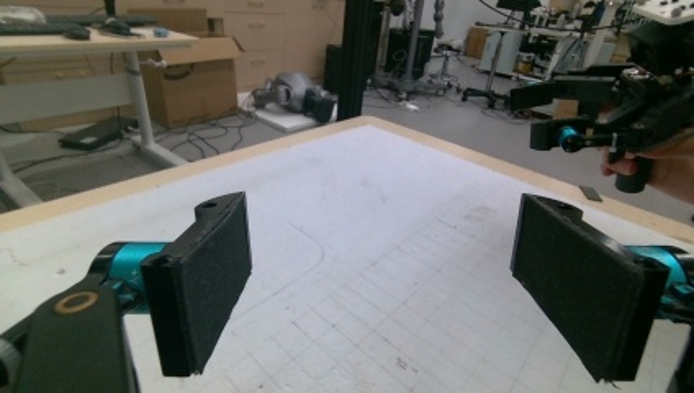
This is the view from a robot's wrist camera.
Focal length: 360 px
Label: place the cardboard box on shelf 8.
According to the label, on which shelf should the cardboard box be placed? Shelf 8
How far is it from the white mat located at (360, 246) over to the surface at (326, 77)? About 3110mm apart.
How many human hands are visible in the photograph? One hand
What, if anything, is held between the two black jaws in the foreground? Nothing is held between the two black jaws.
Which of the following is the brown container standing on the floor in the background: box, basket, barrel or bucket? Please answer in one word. Box
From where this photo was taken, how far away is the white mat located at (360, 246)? I'd estimate 356mm.
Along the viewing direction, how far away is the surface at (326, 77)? I'd say 3248mm.
